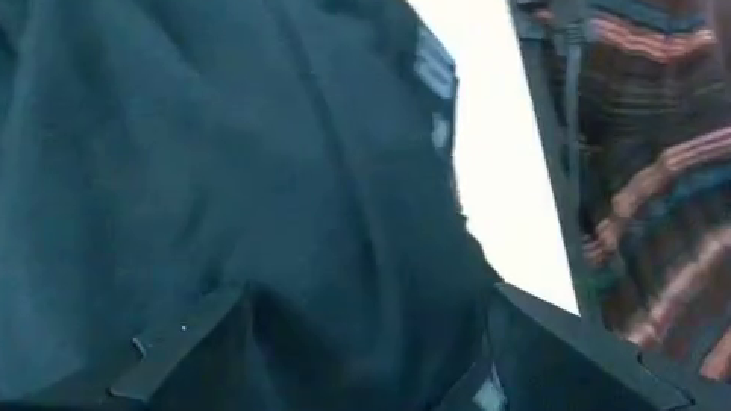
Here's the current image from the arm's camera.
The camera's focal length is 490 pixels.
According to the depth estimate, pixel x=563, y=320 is 9cm from the camera.
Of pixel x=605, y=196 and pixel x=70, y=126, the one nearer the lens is pixel x=70, y=126.
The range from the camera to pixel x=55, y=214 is 11cm.
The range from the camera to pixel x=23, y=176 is 11cm.
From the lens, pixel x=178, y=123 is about 12cm away.
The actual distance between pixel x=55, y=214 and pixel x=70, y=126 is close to 2cm.
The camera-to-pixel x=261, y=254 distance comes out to 12cm.
